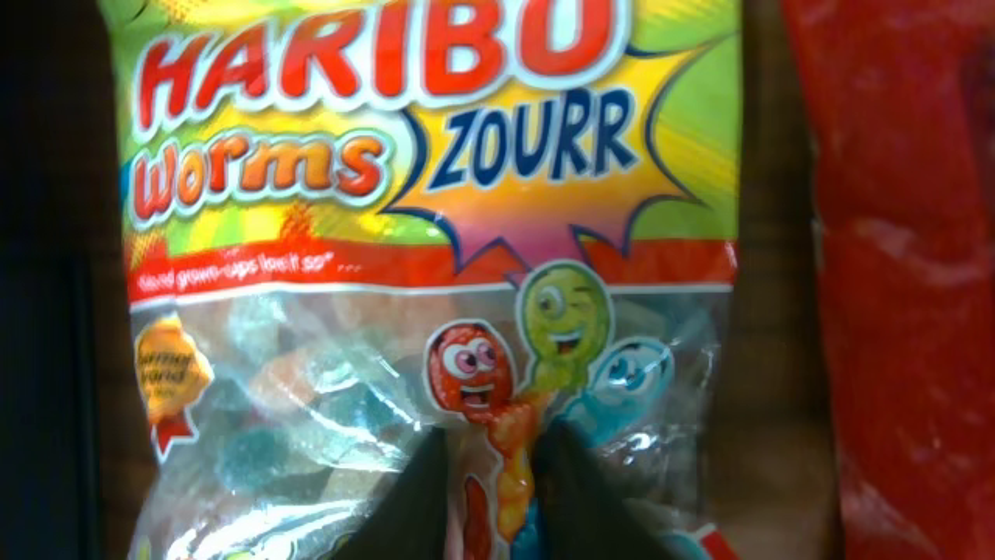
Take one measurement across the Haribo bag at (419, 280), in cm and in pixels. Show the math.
True size ≈ 12.4 cm
Edges: (129, 280), (731, 280)
Size in the image = 731 − 129 = 602 px
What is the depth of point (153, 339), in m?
0.107
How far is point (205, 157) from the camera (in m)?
0.102
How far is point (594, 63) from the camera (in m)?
0.088
